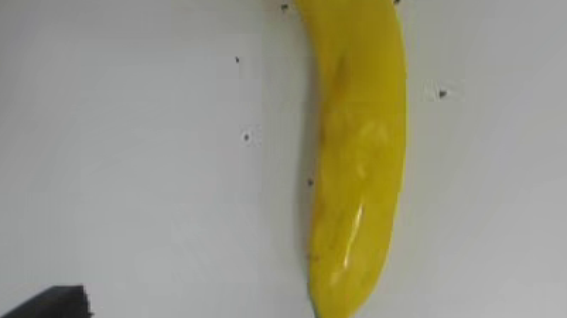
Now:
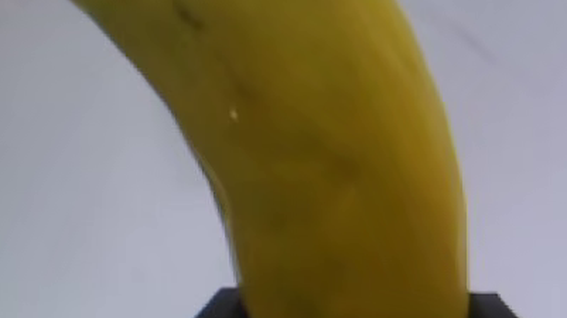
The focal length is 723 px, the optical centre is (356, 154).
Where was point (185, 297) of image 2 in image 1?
[180, 159]
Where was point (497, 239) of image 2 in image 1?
[484, 36]
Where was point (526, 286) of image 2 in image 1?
[527, 79]
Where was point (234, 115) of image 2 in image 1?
moved
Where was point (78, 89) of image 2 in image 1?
out of view
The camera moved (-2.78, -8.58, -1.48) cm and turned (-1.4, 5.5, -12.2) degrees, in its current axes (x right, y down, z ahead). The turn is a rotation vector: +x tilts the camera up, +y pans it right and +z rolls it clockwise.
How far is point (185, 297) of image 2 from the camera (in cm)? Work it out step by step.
Same point in image 1: (180, 159)
Lens distortion: small
With the camera's turn undone = (180, 159) rotated by (1.4, -5.5, 12.2) degrees = (110, 95)
Shift in y = 95 - 297 = -202 px
Pixels from centre = 95 - 154 = -59 px
Depth = (focal length · move down - pixels from centre · move ahead) / shift = (723 · (-8.58) - (-59) · (-1.48)) / (-202) = (-6203.34 - 87.32) / (-202) = -6290.66 / (-202) = 31.1 cm
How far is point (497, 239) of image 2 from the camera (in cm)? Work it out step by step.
Same point in image 1: (484, 36)
Lens distortion: small
With the camera's turn undone = (484, 36) rotated by (1.4, -5.5, 12.2) degrees = (438, 42)
Shift in y = 42 - 239 = -197 px
Pixels from centre = 42 - 154 = -112 px
Depth = (focal length · move down - pixels from centre · move ahead) / shift = (723 · (-8.58) - (-112) · (-1.48)) / (-197) = (-6203.34 - 165.76) / (-197) = -6369.1 / (-197) = 32.3 cm
